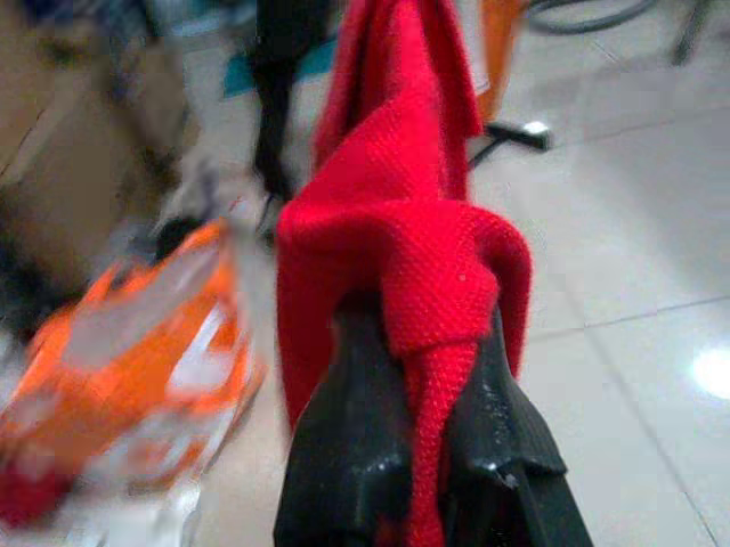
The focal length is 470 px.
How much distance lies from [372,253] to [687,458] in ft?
2.821

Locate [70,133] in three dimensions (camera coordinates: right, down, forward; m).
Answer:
(-0.560, -0.259, 0.868)

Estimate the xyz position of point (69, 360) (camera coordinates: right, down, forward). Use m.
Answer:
(-0.395, 0.116, 0.610)

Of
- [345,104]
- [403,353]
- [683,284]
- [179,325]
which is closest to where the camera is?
[403,353]

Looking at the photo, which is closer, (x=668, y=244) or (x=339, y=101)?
(x=339, y=101)

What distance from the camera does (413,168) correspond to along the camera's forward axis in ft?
0.292

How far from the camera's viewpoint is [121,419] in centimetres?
60.8

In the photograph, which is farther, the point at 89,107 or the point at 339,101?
the point at 89,107

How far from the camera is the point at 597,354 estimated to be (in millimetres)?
842

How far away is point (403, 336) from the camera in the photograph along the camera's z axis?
0.063 m

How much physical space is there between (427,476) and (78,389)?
2.134ft

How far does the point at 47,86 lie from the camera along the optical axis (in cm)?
89.2

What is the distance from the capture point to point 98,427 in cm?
59.7

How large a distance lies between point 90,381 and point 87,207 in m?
0.440

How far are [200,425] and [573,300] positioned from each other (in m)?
0.712

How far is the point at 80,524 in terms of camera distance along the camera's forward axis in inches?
28.24

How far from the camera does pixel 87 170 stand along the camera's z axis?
896 mm
